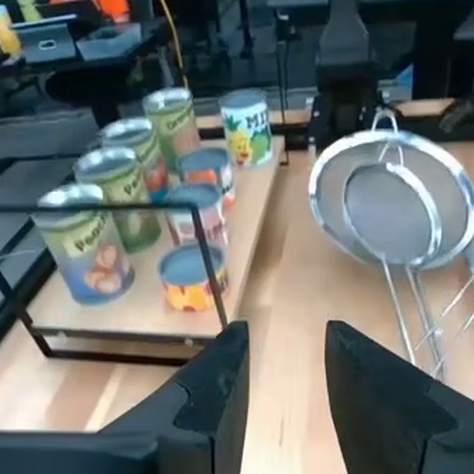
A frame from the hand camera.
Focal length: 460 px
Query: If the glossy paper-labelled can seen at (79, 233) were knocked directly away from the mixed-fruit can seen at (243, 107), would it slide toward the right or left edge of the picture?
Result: left
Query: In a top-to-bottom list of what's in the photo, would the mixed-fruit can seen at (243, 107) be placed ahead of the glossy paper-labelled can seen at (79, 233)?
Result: yes
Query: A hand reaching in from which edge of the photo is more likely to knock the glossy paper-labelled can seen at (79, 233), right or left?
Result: left
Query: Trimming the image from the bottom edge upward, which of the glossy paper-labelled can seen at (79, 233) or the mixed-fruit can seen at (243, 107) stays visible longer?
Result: the mixed-fruit can
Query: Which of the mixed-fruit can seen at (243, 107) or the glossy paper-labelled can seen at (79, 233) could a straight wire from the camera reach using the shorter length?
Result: the glossy paper-labelled can
